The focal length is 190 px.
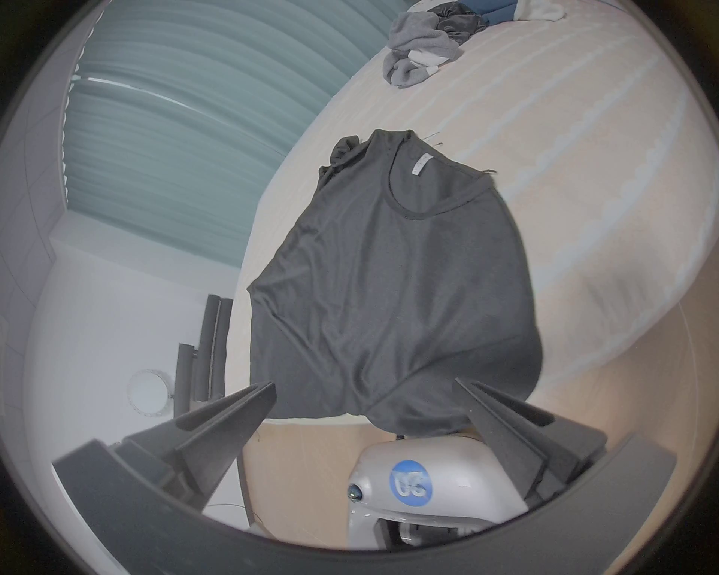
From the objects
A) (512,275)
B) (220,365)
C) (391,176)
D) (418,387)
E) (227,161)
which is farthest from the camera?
(220,365)

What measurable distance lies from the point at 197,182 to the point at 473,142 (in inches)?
82.90

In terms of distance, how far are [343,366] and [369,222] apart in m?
0.19

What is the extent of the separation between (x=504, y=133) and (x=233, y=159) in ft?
6.12

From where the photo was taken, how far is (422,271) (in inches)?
7.03

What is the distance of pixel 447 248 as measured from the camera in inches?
6.52

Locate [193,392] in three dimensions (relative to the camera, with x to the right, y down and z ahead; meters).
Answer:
(-1.658, 1.048, 1.412)

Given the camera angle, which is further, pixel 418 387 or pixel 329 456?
pixel 329 456

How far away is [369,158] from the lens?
0.29m

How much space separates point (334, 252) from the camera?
29.5 centimetres

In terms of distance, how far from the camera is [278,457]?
1000 mm

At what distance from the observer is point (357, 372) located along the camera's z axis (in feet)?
0.66

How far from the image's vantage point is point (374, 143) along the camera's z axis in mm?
284

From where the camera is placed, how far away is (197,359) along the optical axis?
62.42 inches

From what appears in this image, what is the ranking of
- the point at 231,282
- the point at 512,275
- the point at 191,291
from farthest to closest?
the point at 231,282 > the point at 191,291 > the point at 512,275

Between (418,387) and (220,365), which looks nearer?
(418,387)

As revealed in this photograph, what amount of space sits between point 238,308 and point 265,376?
0.53 meters

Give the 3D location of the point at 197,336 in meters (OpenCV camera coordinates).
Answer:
(-1.798, 0.545, 1.725)

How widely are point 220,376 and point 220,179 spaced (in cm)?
190.5

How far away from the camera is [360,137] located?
364 mm

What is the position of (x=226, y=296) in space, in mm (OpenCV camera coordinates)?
(-1662, 113, 2141)

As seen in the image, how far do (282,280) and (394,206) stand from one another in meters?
0.30

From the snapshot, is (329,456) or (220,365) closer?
(329,456)
